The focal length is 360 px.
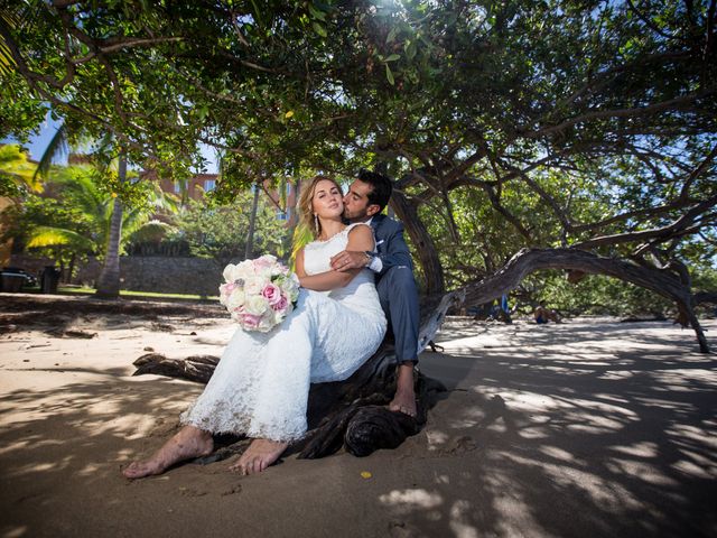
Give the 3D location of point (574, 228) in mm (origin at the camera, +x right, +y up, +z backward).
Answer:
(3846, 729, -6391)

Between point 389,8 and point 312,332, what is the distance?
8.15ft

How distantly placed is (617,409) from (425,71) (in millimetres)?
3119

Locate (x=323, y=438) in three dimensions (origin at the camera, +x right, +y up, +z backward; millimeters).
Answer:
(-209, -1006, -2123)

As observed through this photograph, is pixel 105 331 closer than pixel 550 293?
Yes

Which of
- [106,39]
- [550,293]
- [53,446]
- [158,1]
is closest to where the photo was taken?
[53,446]

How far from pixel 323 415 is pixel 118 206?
52.7ft

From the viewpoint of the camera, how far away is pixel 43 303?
34.8ft

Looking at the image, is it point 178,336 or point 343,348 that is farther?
point 178,336

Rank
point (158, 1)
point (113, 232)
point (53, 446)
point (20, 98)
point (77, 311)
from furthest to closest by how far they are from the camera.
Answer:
point (113, 232)
point (77, 311)
point (20, 98)
point (158, 1)
point (53, 446)

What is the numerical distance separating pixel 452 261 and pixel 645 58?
9.97 m

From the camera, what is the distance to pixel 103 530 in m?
1.34

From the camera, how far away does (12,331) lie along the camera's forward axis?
20.5 ft

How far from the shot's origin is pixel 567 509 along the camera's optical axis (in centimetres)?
149

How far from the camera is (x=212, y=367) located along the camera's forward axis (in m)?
3.72

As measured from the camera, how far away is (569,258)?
6.12 m

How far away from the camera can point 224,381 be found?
82.4 inches

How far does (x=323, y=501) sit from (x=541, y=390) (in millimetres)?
2894

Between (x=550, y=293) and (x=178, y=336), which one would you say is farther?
(x=550, y=293)

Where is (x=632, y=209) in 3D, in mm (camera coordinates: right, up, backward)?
(6017, 1317, -7871)

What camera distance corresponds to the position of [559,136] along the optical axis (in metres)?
5.42

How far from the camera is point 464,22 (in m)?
3.71

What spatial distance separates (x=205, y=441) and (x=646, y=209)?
27.5ft
